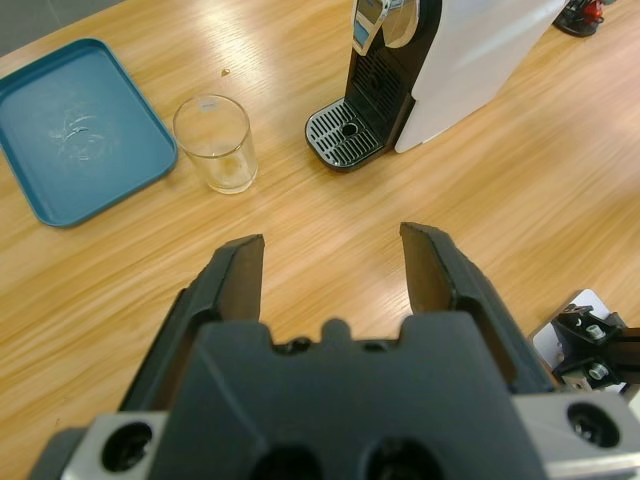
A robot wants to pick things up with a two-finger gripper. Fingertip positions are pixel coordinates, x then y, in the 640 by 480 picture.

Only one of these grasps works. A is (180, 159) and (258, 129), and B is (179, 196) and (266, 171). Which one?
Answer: A

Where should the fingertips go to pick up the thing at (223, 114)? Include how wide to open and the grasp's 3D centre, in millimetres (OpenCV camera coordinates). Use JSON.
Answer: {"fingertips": [[176, 153], [258, 126]], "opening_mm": 90, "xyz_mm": [-115, -127, 314]}

